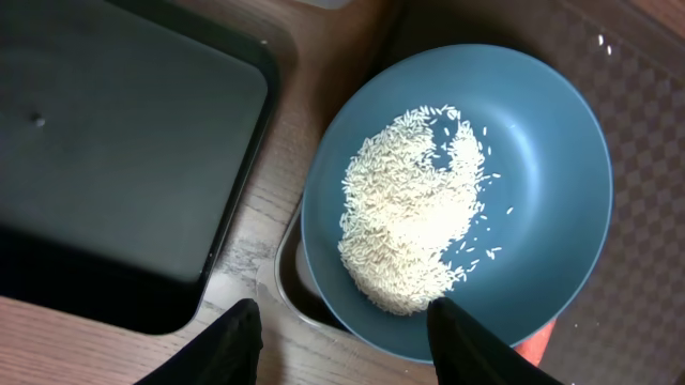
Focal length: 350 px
Looking through the wrist camera, the vertical separation between the gripper's forward line and the light-blue bowl located at x=512, y=95 is three centimetres up.
Counting only the direction the gripper points, the light-blue bowl located at x=512, y=95 is ahead of the jaw tips by sixteen centimetres.
To be in line with the light-blue bowl located at x=512, y=95, the fingertips should slide eleven centimetres to the right.
Horizontally, the rice located at x=412, y=204 is offset from the gripper to the right.
